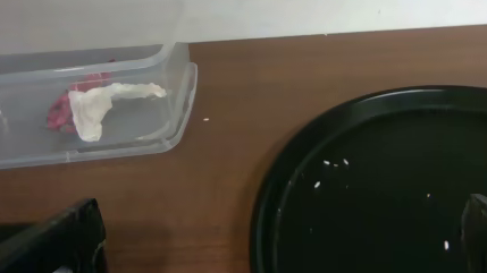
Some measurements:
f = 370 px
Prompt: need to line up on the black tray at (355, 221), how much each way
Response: right by 5.6 cm / down by 15.1 cm

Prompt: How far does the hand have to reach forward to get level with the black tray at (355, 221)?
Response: roughly 14.2 cm

